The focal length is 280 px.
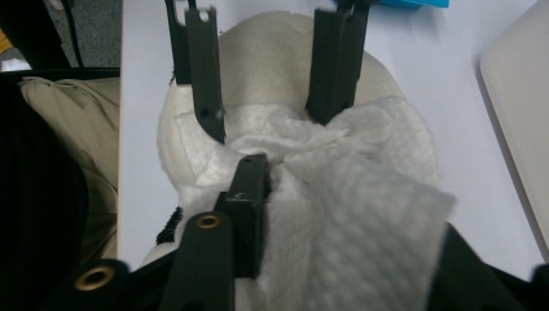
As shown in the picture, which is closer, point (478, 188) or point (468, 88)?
point (478, 188)

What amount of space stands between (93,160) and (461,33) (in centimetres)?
41.8

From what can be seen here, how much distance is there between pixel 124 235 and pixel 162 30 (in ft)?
0.569

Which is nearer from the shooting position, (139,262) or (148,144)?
(139,262)

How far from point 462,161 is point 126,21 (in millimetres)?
318

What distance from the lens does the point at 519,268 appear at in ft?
0.719

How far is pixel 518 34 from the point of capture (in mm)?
231

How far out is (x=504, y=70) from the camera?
0.802 feet

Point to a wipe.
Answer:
(363, 195)

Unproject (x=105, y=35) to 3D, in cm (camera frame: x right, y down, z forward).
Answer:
(-60.2, -42.7, 99.6)

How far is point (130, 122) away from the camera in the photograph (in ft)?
0.708

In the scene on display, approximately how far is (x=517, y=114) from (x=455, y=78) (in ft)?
0.202

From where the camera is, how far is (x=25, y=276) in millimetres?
224

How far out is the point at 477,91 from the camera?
0.888ft

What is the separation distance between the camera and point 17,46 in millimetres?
425

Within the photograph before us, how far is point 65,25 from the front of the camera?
968 millimetres

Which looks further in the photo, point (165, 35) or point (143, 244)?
point (165, 35)

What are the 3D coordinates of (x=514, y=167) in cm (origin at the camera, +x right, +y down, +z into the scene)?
(21.4, 1.1, 24.8)
